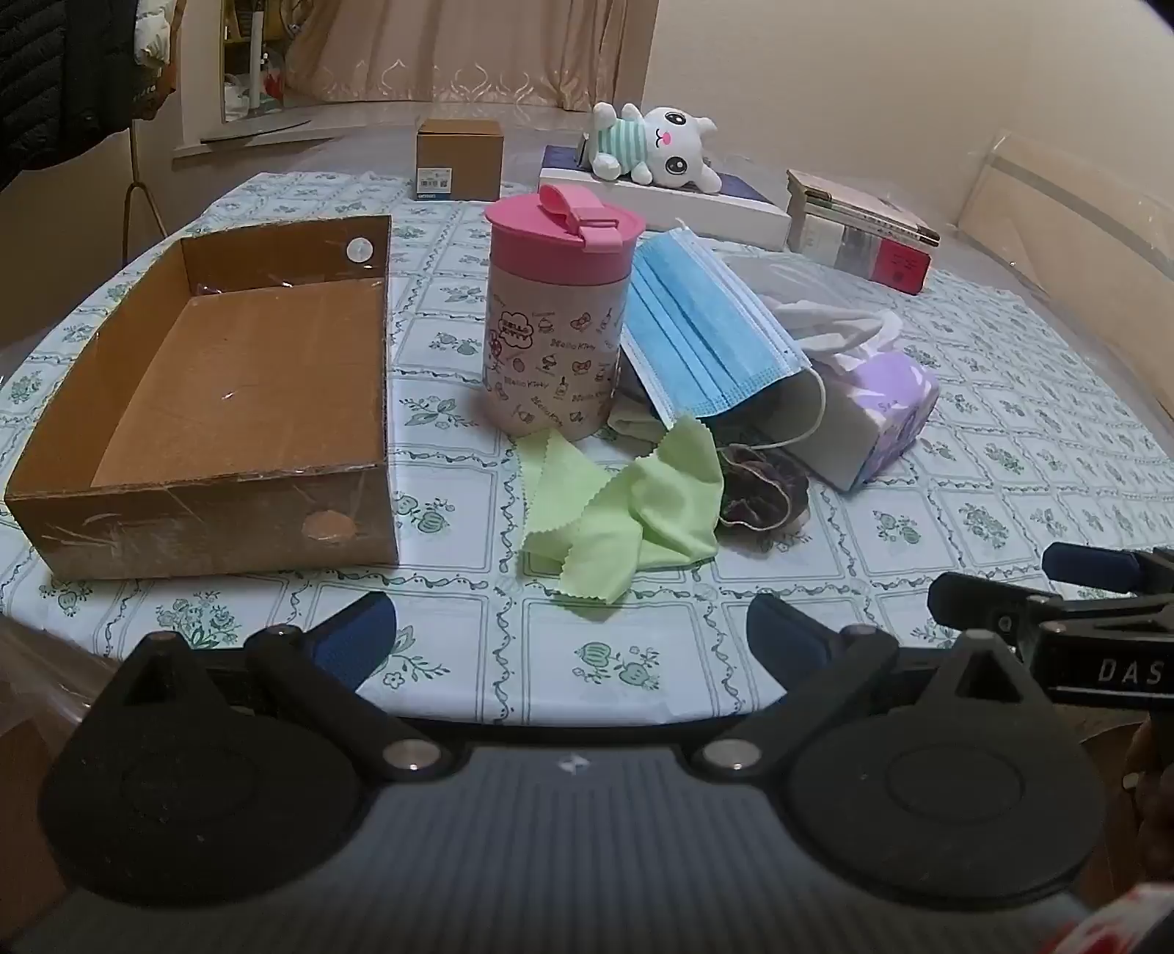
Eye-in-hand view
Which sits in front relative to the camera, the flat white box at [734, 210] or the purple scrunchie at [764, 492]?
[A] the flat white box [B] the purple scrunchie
B
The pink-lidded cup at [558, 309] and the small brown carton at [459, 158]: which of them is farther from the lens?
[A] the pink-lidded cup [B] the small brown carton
B
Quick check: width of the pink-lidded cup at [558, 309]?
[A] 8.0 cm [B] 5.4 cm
A
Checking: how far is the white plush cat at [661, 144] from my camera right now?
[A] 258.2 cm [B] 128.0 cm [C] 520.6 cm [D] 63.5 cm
D
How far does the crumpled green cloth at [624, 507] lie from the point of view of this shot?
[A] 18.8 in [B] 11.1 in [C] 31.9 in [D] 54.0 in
B
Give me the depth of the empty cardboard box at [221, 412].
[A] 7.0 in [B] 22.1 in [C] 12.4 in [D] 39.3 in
C
